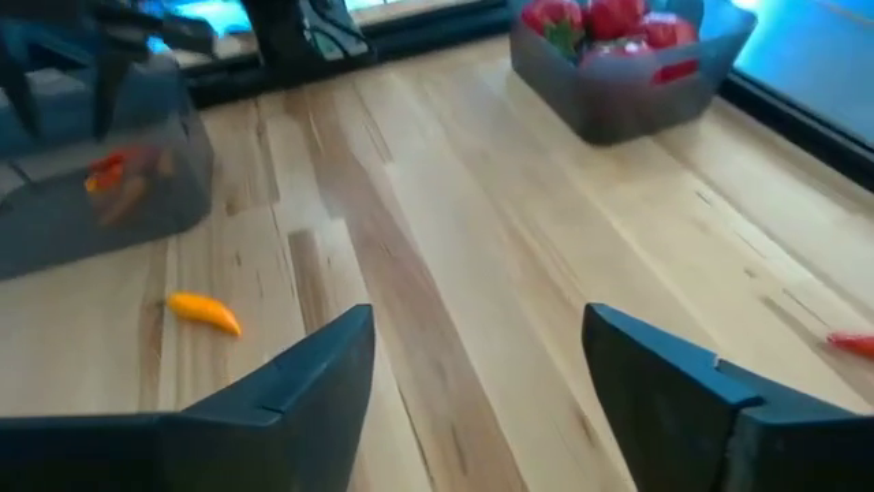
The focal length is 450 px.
How far away from the fingertips is the slim orange pepper at [198, 308]?
Answer:
24.0 cm away.
